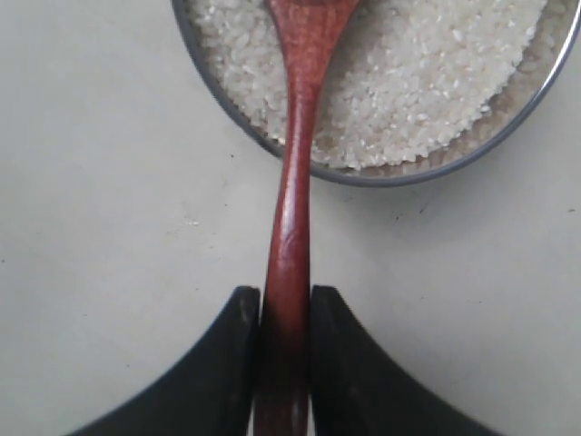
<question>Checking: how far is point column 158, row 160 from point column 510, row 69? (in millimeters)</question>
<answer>144 mm.</answer>
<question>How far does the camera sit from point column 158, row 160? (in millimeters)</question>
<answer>195 mm.</answer>
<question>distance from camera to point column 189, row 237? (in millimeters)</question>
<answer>207 mm.</answer>
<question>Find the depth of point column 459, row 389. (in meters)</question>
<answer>0.275 m.</answer>
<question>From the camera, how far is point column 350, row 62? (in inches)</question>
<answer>5.8 in.</answer>
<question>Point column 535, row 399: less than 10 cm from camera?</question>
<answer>No.</answer>
